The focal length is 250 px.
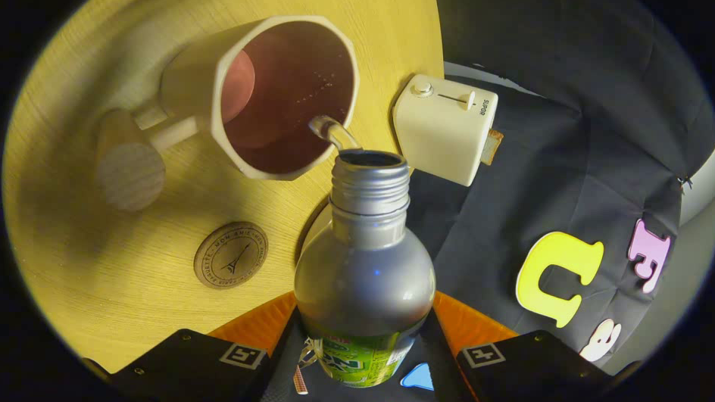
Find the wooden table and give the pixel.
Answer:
(126, 267)

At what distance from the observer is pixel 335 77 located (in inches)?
5.04

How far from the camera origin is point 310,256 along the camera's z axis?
10.0cm

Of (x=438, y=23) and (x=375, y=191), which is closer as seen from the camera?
(x=375, y=191)

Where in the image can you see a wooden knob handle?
[130,170]

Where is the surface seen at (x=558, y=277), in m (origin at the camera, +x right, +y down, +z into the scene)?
(0.558, 0.253, 0.493)

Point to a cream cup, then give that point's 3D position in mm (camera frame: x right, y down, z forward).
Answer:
[270, 98], at (-62, -83, 155)

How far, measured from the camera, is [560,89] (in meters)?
0.52

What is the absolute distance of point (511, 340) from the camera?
6.9 cm

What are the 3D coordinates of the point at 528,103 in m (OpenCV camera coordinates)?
(0.589, -0.386, 0.646)

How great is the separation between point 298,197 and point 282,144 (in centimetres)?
15.9

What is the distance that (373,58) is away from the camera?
28.4 centimetres

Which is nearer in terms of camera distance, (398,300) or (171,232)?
(398,300)

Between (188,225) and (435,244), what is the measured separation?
1.853 feet

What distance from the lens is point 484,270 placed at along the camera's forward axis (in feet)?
1.84

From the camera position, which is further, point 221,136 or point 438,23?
point 438,23

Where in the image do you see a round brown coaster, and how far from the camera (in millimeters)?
(229, 254), 233 millimeters

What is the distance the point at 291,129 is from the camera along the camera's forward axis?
14.9 cm

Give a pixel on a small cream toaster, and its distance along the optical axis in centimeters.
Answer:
(446, 127), 33.4 centimeters

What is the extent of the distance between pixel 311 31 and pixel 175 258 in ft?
0.74

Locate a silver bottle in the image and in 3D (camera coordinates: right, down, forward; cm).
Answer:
[363, 267], at (0.2, 2.8, 8.9)

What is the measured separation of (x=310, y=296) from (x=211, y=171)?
153 millimetres

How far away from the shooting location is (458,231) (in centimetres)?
60.6
